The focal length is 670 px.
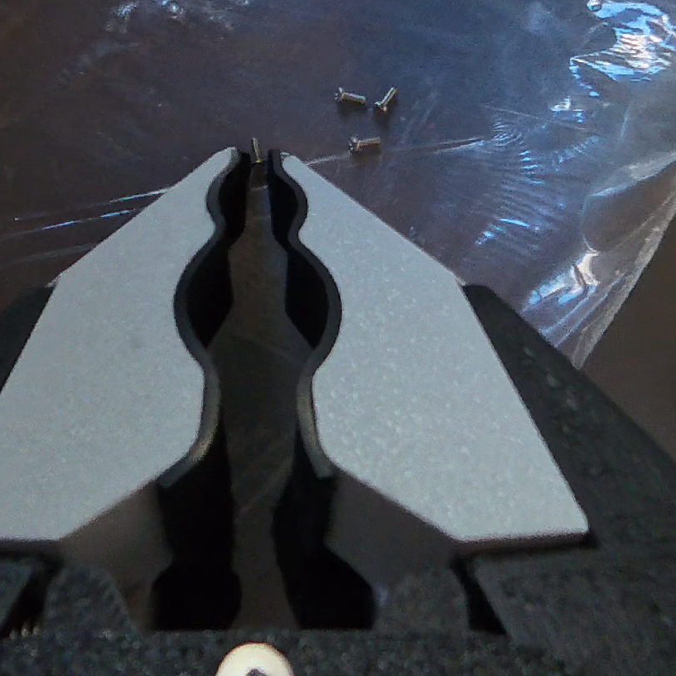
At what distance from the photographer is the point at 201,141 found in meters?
0.146

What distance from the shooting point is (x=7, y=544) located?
0.065 m

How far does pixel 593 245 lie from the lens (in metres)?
0.163

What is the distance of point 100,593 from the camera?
0.201 feet

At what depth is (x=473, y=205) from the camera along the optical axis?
6.21 inches

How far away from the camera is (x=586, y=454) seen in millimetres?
78

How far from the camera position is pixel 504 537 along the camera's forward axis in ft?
0.230

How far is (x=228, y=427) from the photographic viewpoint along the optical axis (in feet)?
0.488
